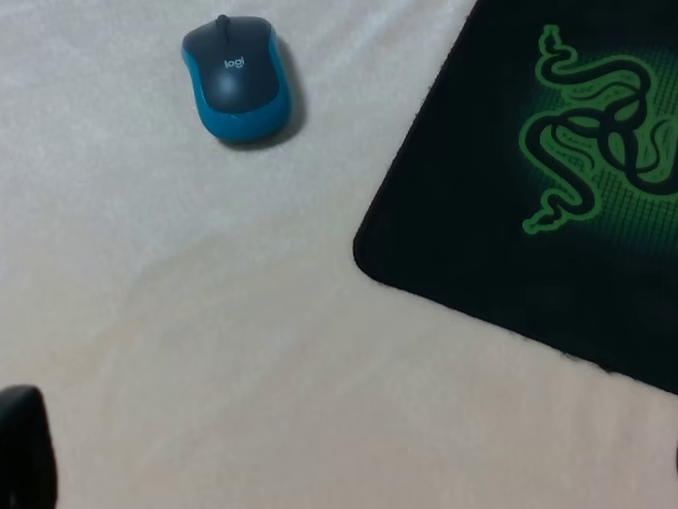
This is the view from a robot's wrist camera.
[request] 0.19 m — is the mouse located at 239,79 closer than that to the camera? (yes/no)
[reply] no
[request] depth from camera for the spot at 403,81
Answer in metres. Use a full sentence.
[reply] Seen from the camera, the spot at 403,81 lies at a depth of 0.448 m.
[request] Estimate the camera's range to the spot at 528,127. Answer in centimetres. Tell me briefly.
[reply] The spot at 528,127 is at a depth of 42.4 cm.
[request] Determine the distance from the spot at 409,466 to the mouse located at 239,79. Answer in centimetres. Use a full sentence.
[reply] Taking depth into account, the spot at 409,466 and the mouse located at 239,79 are 22.1 cm apart.
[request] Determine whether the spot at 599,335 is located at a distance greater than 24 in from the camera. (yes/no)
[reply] no
